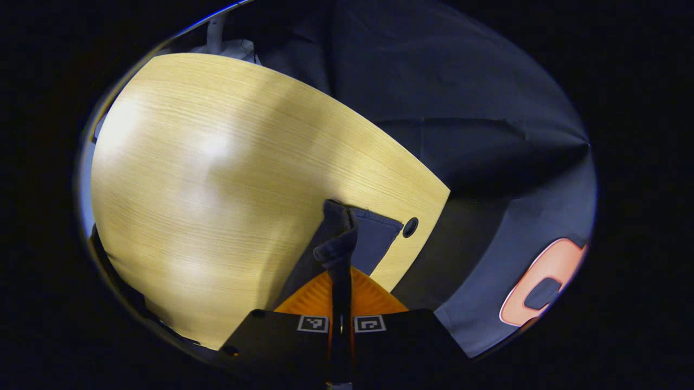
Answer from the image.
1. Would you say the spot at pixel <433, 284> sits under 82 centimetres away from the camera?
yes
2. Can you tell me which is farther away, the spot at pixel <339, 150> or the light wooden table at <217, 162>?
the spot at pixel <339, 150>
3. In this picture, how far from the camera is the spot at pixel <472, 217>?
approximately 37.8 centimetres
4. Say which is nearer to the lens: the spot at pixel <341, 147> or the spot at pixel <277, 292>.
the spot at pixel <341, 147>
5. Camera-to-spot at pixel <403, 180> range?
approximately 31.2 centimetres
